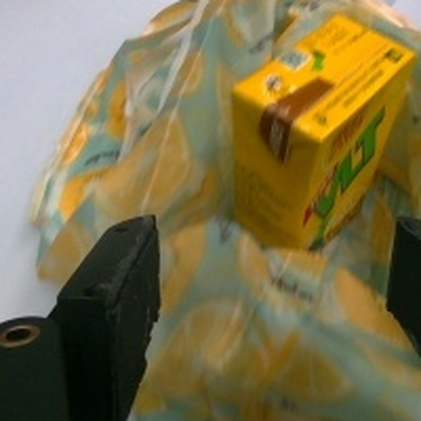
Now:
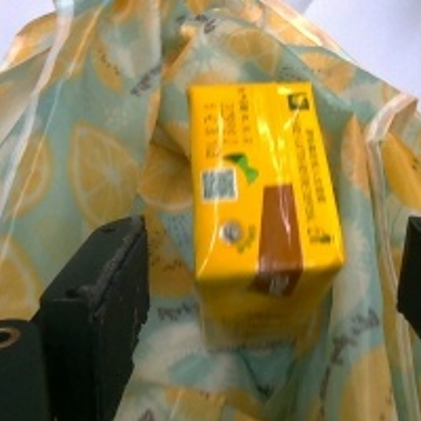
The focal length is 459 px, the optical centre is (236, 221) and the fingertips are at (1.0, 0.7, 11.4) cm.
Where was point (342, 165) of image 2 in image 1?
out of view
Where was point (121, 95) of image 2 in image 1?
[242, 52]
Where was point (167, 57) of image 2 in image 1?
[276, 31]
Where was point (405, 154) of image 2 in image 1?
out of view
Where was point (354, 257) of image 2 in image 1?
out of view
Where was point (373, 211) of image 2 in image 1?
out of view
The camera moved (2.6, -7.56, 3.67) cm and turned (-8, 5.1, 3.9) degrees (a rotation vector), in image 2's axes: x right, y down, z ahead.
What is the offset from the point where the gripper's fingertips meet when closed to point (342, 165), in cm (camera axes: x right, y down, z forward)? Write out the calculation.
In image 1: out of view, so can't triangulate
Estimated depth ≈ 17.3 cm
Right of the camera = (x − centre x) × depth ÷ focal length = (342 − 236) × 17.3 ÷ 459 = 4.0 cm
Down from the camera = (y − centre y) × depth ÷ focal length = (165 − 221) × 17.3 ÷ 459 = -2.1 cm
From the fingertips = (right, down, depth) − fingertips = (4.0, -2.1, 17.3) − (1.0, 0.7, 11.4) = (3.0, -2.8, 5.9) cm
Would the fingertips close on that exact spot? no
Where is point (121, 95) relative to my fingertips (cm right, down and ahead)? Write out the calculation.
In image 1: (242, 52)
Lens distortion: small
With the camera's turn undone = (242, 52) rotated by (8, -5.1, -3.9) degrees = (185, -25)
Parallax in y = -25 − 95 = -120 px
Pixels from centre = -25 − 221 = -246 px
Depth = (focal length × move down − pixels from centre × move ahead) ÷ parallax = (459 × (-7.56) − (-246) × 3.67) ÷ (-120) = (-3470.04 − (-902.82)) ÷ (-120) = -2567.22 ÷ (-120) = 21.4 cm
Right of the camera = (x − centre x) × depth ÷ focal length = (121 − 236) × 21.4 ÷ 459 = -5.4 cm
Down from the camera = (y − centre y) × depth ÷ focal length = (95 − 221) × 21.4 ÷ 459 = -5.9 cm
From the fingertips = (right, down, depth) − fingertips = (-5.4, -5.9, 21.4) − (1.0, 0.7, 11.4) = (-6.4, -6.6, 10.0) cm
Would the fingertips close on that exact spot? no
